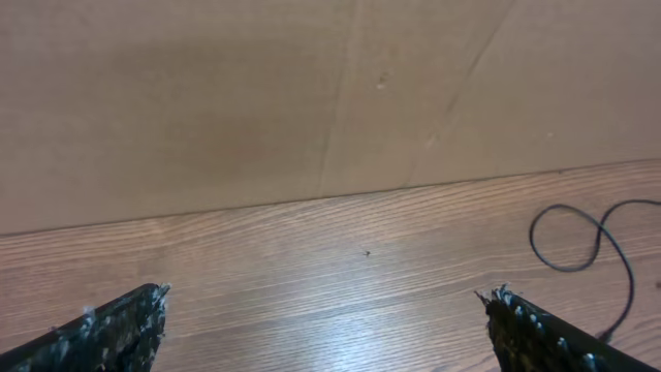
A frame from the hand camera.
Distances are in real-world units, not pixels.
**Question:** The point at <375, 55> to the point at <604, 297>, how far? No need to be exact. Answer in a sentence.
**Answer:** My estimate is 502 millimetres.

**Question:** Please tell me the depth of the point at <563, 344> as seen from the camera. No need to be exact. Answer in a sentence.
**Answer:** The depth is 67 millimetres.

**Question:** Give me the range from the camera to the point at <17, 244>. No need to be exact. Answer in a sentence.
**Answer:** It's about 439 millimetres away.

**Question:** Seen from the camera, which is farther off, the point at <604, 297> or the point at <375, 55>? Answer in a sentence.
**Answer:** The point at <604, 297> lies farther out.

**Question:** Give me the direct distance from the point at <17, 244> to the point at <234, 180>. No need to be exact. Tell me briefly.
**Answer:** About 302 millimetres.

